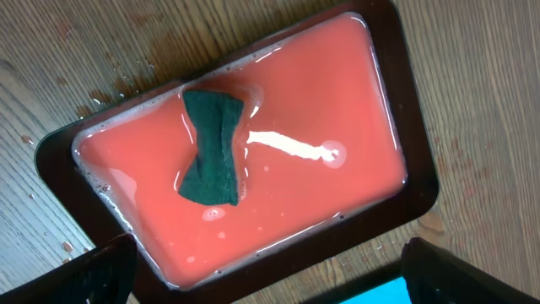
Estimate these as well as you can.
From where this photo was taken, how far away is the point at (157, 159)?
The point at (157, 159) has a depth from the camera of 22.5 centimeters.
At which pixel can you see a dark green sponge, and how far away, in cm? (Use "N/A" if it's out of view.)
(212, 147), 20.5 centimeters
Find the distance between the point at (67, 123) and the camera.
The camera sees the point at (67, 123) at a depth of 21.5 centimeters.
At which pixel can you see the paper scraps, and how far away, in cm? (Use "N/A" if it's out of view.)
N/A
